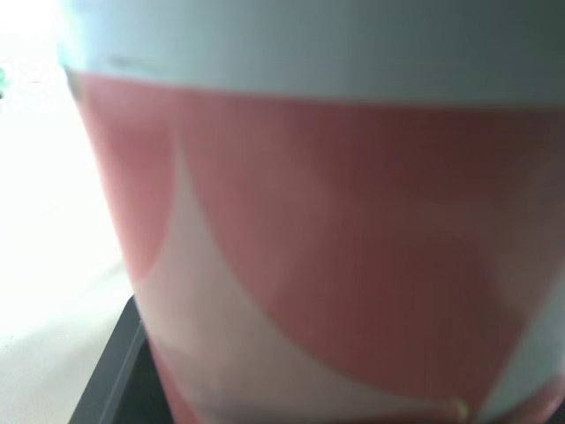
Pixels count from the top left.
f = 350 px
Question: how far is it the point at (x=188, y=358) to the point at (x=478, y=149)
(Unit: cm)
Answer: 6.3 cm

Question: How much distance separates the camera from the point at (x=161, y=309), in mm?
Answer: 67 mm

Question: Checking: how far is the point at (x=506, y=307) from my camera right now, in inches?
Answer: 2.5 in

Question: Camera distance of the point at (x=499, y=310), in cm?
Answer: 6.2 cm

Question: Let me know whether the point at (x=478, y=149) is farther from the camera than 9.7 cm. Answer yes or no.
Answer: no

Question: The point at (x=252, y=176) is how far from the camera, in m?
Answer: 0.058 m

